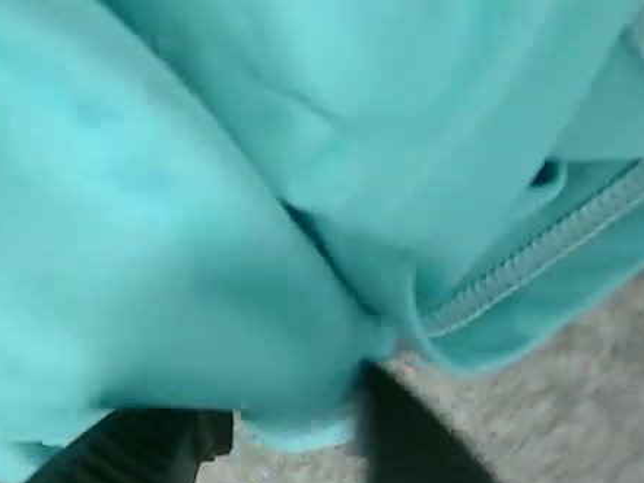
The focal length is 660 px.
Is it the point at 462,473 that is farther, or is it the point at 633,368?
the point at 633,368

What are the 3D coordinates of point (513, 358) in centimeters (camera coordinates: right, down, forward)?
(3.7, 2.3, 13.0)

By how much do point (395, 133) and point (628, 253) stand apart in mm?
57

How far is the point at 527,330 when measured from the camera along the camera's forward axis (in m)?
0.130

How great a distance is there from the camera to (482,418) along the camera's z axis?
0.546ft

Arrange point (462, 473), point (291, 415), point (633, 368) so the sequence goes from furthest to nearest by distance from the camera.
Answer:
point (633, 368) > point (291, 415) > point (462, 473)

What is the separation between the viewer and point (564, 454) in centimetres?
17.3

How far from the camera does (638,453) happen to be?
6.82 inches

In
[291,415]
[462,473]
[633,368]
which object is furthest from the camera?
[633,368]

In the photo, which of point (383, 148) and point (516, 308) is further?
point (516, 308)

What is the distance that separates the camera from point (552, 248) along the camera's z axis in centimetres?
13.2

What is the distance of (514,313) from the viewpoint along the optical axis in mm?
132

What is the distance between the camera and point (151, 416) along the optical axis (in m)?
0.109

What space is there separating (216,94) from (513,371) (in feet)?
0.330

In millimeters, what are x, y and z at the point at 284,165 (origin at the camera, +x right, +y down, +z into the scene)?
(-6, -12, 103)

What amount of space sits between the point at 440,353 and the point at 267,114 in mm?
60

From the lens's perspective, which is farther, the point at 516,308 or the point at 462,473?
the point at 516,308

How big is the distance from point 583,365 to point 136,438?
0.107 metres

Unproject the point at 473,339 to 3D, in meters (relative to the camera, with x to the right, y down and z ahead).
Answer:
(0.030, 0.020, 0.132)

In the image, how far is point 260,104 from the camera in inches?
3.96

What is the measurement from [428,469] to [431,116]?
2.08 inches

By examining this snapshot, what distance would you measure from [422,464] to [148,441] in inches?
1.70

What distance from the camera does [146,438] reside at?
10.3cm
